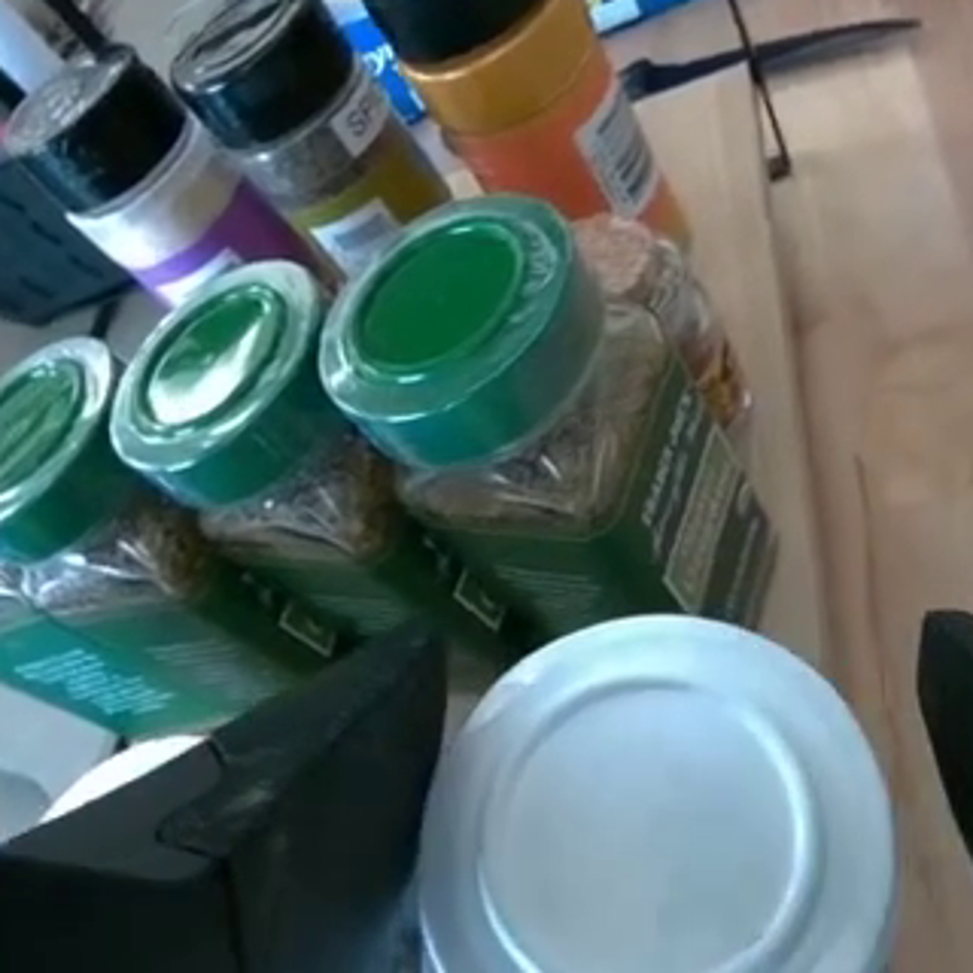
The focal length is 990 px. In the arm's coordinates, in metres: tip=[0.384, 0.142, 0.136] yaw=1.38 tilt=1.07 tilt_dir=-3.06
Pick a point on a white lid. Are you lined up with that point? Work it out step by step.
White lid: at (533, 846)
Spot straight below the gripper: (938, 936)
Gap right in the image ≈ -0.008 m
Gap up in the image ≈ -0.025 m (measured in the arm's xy plane; from this camera angle, the point appears above the landing spot)
Image right, in the arm's axes = (cos(yaw), sin(yaw)) = (cos(1.38), sin(1.38)) = (0.190, 0.982)
Image up, in the arm's axes = (-sin(yaw), cos(yaw)) = (-0.982, 0.190)
Move = gap right · image right + gap up · image up = -0.008 · (0.190, 0.982) + (-0.025) · (-0.982, 0.190) = (0.023, -0.013) m
New position = tip + move = (0.384, 0.142) + (0.023, -0.013) = (0.407, 0.129) m
Distance to move = √(0.023² + (-0.013)²) = 0.026 m
Lined up (within 0.02 m)? 0.026 ≥ 0.02, so no
